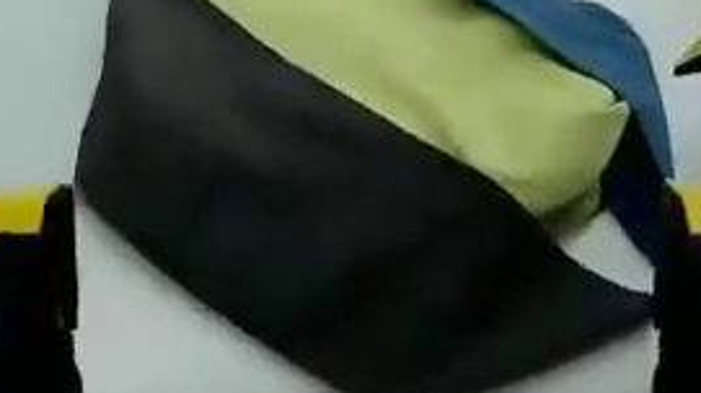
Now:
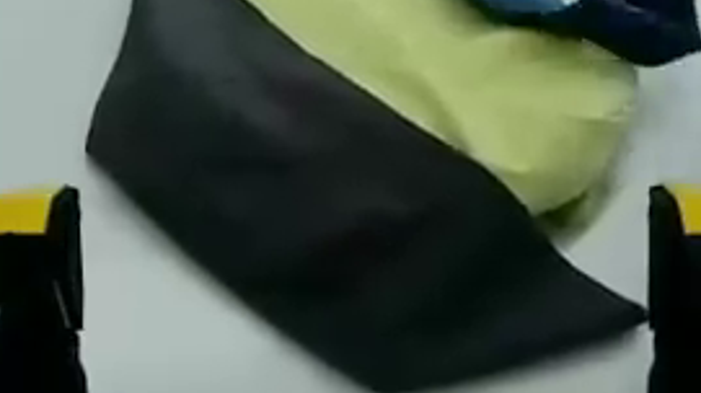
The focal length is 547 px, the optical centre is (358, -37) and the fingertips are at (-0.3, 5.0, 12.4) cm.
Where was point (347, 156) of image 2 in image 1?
[338, 171]
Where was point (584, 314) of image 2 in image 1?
[589, 318]
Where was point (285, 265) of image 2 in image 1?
[281, 289]
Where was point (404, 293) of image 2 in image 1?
[405, 310]
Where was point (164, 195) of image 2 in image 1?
[154, 228]
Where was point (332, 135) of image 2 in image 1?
[320, 151]
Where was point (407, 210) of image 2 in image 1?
[402, 223]
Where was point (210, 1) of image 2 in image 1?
[186, 15]
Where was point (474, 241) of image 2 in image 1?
[473, 250]
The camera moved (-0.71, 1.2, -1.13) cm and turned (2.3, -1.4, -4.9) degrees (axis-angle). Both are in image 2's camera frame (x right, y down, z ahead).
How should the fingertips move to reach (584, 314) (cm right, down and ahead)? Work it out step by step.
In image 1: (589, 318)
Lens distortion: too large to triangulate
Depth by eye ≈ 17.8 cm
Right of the camera ≈ 9.3 cm
Down from the camera ≈ 14.6 cm
From the fingertips = (right, down, depth) - fingertips = (9.3, 14.6, 17.8) - (-0.3, 5.0, 12.4) = (9.6, 9.6, 5.4) cm
Would the fingertips close on that exact spot? no
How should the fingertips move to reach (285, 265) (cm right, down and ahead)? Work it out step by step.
In image 1: (281, 289)
Lens distortion: too large to triangulate
Depth by eye ≈ 18.0 cm
Right of the camera ≈ -2.7 cm
Down from the camera ≈ 11.2 cm
From the fingertips = (right, down, depth) - fingertips = (-2.7, 11.2, 18.0) - (-0.3, 5.0, 12.4) = (-2.4, 6.2, 5.6) cm
Would the fingertips close on that exact spot? no
